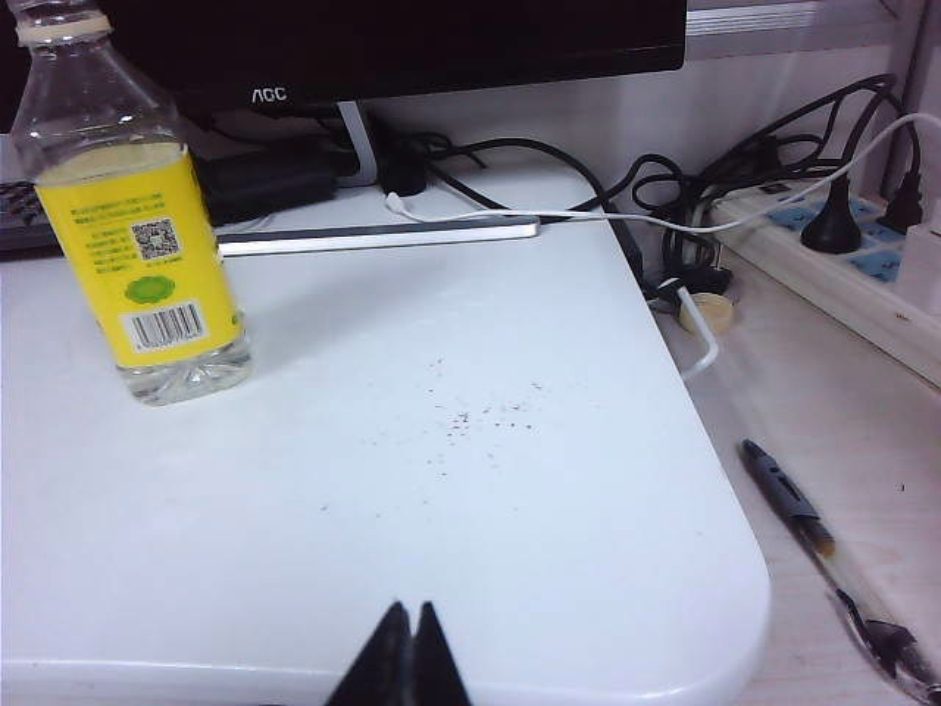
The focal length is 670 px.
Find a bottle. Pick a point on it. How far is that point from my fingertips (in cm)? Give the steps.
Where the fingertips would meet: at (416, 611), depth ≈ 9.6 cm
Bottle: at (96, 133), depth ≈ 25.5 cm
Ahead = object depth − fingertip depth = 25.5 − 9.6 = 15.9 cm
Right of the fingertips ≈ -13.6 cm
Down from the fingertips ≈ -12.0 cm
Distance = √(ahead² + right² + down²) = √(15.9² + (-13.6)² + (-12.0)²) = 24.1 cm
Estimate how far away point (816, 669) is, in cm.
24.2
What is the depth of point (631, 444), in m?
0.263
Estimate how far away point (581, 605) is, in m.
0.205
